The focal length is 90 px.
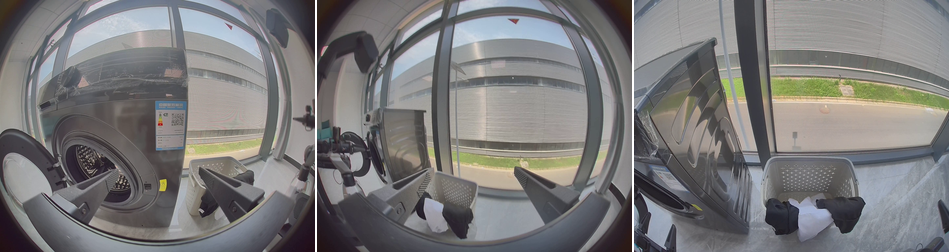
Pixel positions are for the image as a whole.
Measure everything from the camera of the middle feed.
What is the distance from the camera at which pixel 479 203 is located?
60.0cm

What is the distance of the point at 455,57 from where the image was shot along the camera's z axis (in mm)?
843

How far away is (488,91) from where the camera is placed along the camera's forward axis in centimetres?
83.8

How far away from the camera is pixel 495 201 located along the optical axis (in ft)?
1.98

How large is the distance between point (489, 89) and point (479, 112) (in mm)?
258

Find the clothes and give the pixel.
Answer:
[456, 216]

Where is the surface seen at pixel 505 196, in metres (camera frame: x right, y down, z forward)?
(0.302, 0.685, 0.655)

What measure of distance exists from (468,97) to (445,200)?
1.01m

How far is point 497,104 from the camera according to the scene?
816 millimetres

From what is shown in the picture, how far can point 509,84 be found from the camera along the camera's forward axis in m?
0.78

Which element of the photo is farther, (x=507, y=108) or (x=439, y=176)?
(x=507, y=108)

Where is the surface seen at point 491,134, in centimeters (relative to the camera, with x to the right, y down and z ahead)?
(17.2, 8.7, 84.8)

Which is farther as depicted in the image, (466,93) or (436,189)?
(466,93)

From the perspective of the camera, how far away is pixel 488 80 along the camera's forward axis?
818 millimetres

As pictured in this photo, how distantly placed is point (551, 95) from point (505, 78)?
519mm

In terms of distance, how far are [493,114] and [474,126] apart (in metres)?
0.22

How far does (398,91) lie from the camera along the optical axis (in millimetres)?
1195
